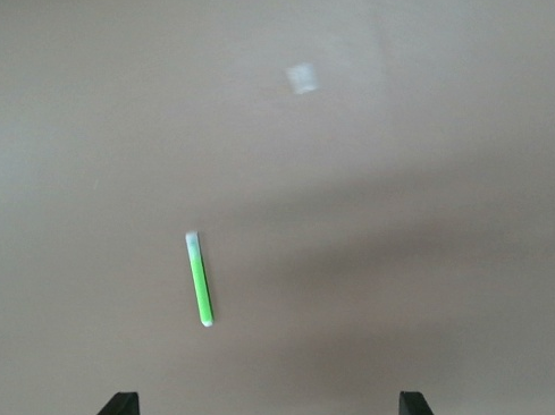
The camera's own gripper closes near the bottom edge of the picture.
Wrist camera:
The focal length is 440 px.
Operator: sideways and vertical correction to aim the gripper at the green pen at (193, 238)? Answer in inches. No need to be exact.
Robot: left by 5 and up by 1
Operator: If we only count the gripper's forward direction, how far is the green pen from the fingertips? Answer in inches. No need to be exact.
Robot: 17
